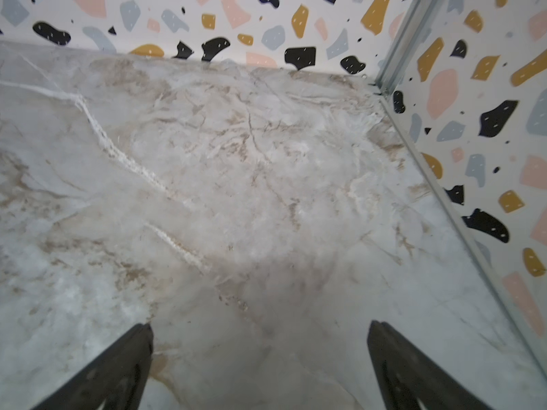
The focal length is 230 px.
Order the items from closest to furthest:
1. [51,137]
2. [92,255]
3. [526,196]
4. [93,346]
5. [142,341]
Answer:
1. [142,341]
2. [93,346]
3. [92,255]
4. [51,137]
5. [526,196]

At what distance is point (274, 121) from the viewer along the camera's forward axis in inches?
11.61

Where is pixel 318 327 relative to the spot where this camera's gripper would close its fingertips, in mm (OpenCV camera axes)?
(35, 31, 70)

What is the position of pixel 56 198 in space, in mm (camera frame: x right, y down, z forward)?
(-188, -5, 189)

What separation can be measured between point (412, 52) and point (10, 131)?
0.551 m

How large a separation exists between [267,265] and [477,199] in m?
0.281

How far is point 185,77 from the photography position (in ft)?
1.051

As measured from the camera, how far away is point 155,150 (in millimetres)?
237

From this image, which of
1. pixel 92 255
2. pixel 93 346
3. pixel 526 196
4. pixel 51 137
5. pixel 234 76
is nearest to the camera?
pixel 93 346

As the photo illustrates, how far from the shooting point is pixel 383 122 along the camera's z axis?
1.080 feet

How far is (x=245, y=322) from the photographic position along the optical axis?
0.160 meters

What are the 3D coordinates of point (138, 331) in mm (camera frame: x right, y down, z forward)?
(-51, 45, 84)

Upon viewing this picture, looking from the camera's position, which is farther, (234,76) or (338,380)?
(234,76)

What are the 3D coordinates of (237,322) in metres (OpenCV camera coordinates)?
(-0.026, 0.076, 0.159)

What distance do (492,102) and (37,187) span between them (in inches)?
18.99

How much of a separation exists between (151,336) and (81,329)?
0.297 feet

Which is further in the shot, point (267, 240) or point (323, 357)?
point (267, 240)

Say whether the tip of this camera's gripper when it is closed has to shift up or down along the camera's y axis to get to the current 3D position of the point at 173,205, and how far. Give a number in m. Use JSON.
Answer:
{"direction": "up", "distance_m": 0.049}

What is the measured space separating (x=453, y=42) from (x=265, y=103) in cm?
27.1

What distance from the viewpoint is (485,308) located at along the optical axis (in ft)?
0.640

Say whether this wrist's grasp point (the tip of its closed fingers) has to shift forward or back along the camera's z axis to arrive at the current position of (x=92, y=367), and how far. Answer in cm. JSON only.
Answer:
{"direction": "back", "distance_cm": 2.9}

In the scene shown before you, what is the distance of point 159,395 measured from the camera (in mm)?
133

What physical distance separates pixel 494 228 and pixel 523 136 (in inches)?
3.72

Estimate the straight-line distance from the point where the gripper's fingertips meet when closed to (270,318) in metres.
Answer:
0.073

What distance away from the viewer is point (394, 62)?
0.408m

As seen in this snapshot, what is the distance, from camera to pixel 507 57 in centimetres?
26.8

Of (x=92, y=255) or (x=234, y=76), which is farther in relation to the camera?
(x=234, y=76)
